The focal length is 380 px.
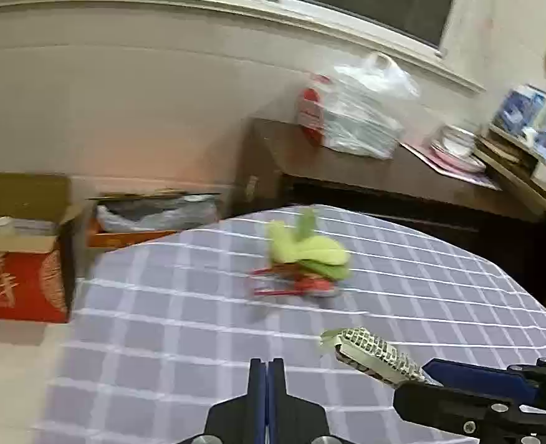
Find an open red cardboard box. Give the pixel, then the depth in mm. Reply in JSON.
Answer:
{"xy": [2, 269], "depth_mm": 874}

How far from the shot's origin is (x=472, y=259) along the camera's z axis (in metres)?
0.49

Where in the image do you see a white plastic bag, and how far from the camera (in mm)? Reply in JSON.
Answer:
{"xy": [358, 107], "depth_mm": 924}

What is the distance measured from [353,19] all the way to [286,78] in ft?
1.05

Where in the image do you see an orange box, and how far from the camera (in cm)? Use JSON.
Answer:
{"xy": [146, 226], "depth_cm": 94.6}

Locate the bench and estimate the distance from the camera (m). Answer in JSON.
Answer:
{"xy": [153, 338], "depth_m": 0.250}

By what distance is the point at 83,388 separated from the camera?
19.9cm

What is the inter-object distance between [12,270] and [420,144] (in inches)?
53.48

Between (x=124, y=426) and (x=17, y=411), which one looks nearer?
(x=124, y=426)

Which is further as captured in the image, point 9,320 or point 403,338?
point 9,320

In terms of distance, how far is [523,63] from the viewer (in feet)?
3.83

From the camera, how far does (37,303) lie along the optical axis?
3.192 feet

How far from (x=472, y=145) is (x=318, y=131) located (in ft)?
2.00

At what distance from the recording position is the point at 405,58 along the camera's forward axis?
108.6 cm

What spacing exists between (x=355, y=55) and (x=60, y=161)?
0.92m

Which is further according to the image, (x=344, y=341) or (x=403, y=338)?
(x=403, y=338)

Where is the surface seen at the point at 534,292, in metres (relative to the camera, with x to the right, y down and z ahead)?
(0.836, 0.195, 1.007)

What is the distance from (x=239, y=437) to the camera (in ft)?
0.27

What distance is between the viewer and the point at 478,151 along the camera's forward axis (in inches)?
47.11

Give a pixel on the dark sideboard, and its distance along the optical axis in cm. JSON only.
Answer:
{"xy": [421, 181], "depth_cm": 95.4}

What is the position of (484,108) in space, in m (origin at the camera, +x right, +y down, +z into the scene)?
(0.787, -0.452, 1.250)

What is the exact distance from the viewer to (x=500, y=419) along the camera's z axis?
0.340 ft
